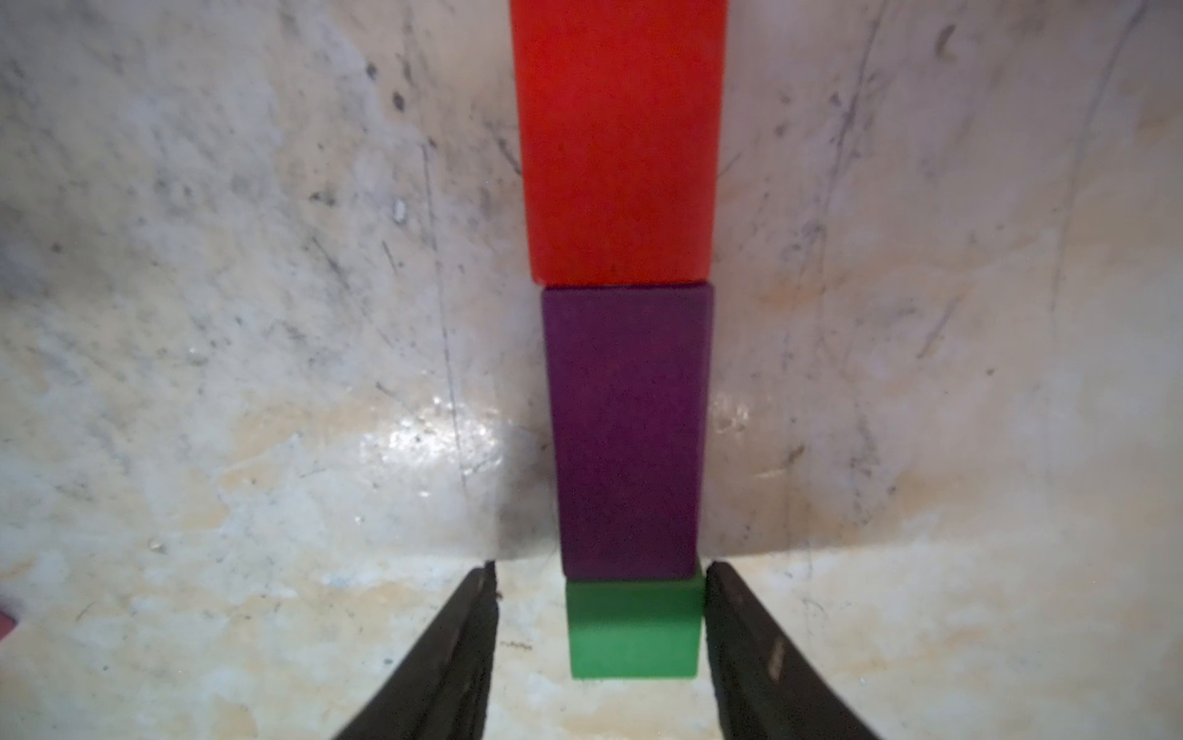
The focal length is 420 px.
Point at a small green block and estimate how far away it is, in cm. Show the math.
Position in the image: (633, 629)
Edge pixels: (568, 630), (702, 622)
Size in pixels = sqrt((702 - 568)^2 + (630 - 622)^2) = 134 px
True size ≈ 3.0 cm
Depth = focal length * true size / size in pixels = 420 * 3.0 / 134 = 9.4 cm
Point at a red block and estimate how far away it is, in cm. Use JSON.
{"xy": [618, 142], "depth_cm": 6.1}
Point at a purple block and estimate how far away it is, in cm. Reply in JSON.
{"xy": [628, 428], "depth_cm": 7.9}
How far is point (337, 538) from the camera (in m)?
0.11
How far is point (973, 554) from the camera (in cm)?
10.6
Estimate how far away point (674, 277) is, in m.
0.07
